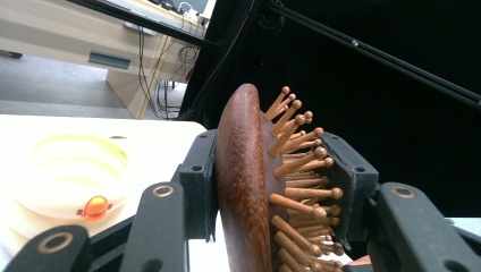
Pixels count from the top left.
**Question:** If the photo were cut vertically halfway between the pins and the small orange bead at (x=94, y=206), would the pins be on the left or right piece? Return JSON.
**Answer:** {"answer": "right"}

**Question:** Reading this photo right to left, which comes first, the small orange bead at (x=94, y=206) or the pins? Return JSON.
**Answer:** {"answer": "the pins"}

**Question:** If the camera fired its flash, would the small orange bead at (x=94, y=206) catch more of that light than the pins? Return JSON.
**Answer:** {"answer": "no"}

**Question:** If the camera were focused on the pins, would switching to the small orange bead at (x=94, y=206) mean focusing farther away? Return JSON.
**Answer:** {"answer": "yes"}

